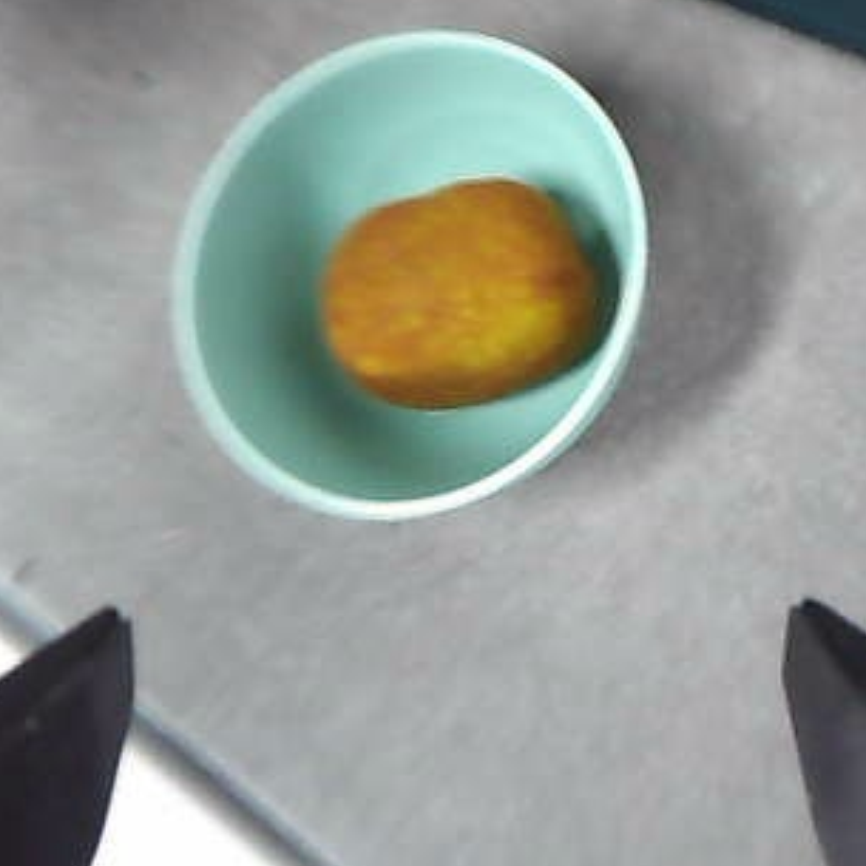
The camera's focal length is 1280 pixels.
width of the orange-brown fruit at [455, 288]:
0.07 meters
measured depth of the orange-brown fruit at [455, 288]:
0.31 meters
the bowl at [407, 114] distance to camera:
0.34 meters
